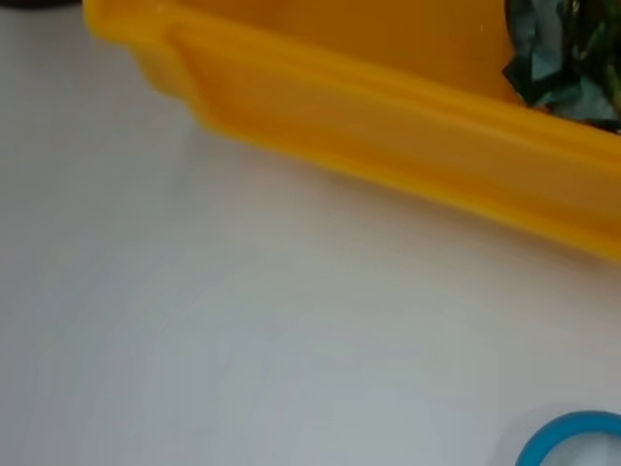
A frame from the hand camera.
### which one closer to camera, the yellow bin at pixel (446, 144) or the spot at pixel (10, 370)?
yellow bin at pixel (446, 144)

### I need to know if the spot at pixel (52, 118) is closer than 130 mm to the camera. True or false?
False

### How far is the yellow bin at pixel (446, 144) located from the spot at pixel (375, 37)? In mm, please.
66

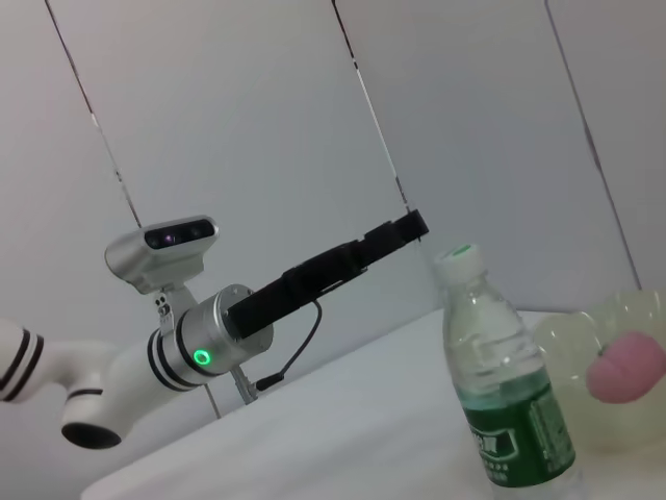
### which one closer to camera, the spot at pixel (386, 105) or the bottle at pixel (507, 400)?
bottle at pixel (507, 400)

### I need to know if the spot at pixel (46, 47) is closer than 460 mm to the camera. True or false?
False

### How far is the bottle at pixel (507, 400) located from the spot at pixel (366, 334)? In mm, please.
612

